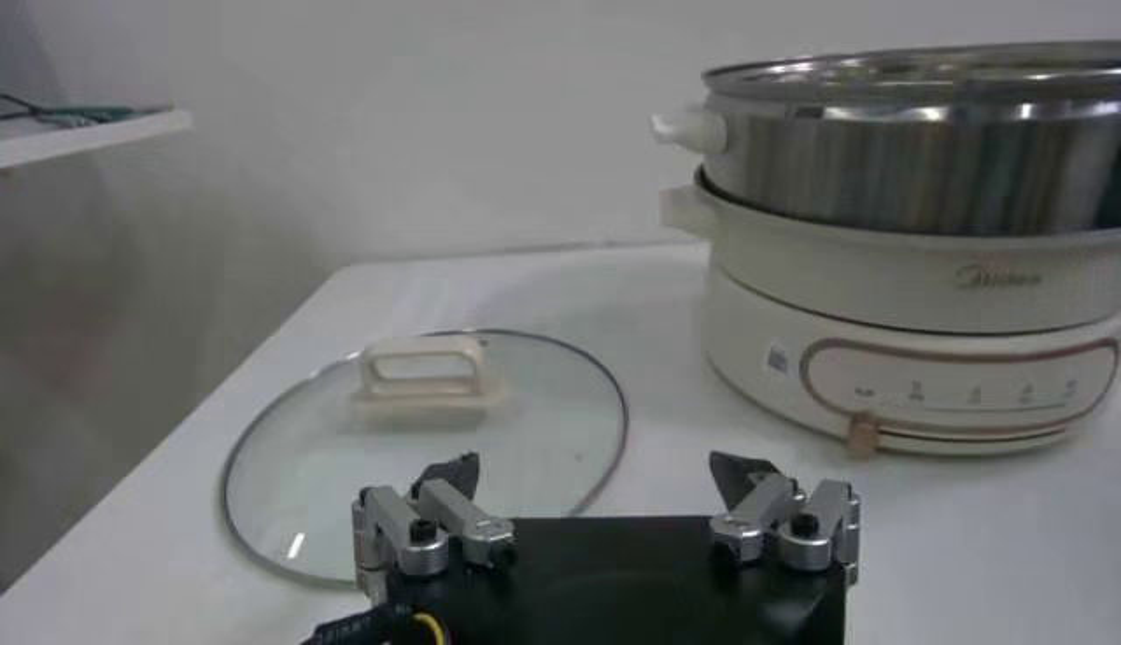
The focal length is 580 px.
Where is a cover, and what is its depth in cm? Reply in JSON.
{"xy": [421, 439], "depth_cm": 41.1}
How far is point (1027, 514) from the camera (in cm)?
31.3
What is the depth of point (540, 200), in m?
0.728
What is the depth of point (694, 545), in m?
0.156
